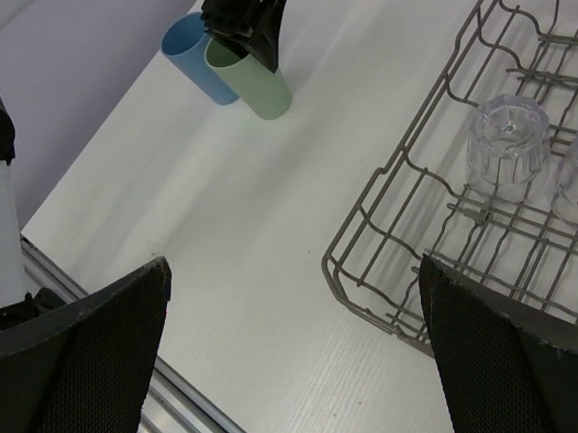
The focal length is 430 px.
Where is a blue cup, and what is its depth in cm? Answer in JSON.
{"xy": [176, 42], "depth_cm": 65.4}
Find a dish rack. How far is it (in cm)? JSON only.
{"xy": [557, 29], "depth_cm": 52.4}
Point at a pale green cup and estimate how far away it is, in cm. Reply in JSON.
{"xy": [262, 87], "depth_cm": 58.6}
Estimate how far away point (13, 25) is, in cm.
70.6
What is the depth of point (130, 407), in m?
0.114
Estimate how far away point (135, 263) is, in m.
0.630
